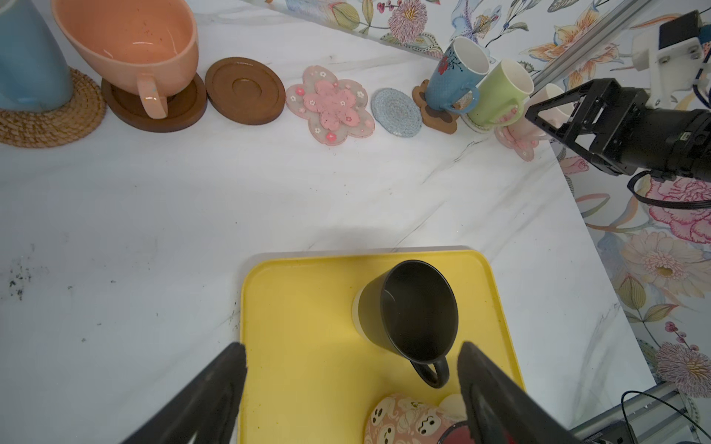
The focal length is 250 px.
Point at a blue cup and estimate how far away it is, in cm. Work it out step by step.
Location: (463, 68)
Endpoints: (436, 68), (478, 83)
Span in the image = sqrt((478 - 436)^2 + (83 - 68)^2) = 45 px
Actual span: about 7.8 cm
Distance from the camera = focal length * actual span / span in the image = 250 * 7.8 / 45 = 43.3 cm
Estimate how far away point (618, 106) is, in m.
0.261
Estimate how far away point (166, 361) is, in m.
0.240
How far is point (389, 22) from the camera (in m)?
0.555
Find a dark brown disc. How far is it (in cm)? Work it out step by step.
Location: (245, 88)
Endpoints: (207, 91), (284, 91)
Span in the image = 284 - 207 = 77 px
Actual span: about 10.7 cm
Distance from the camera = focal length * actual span / span in the image = 250 * 10.7 / 77 = 34.7 cm
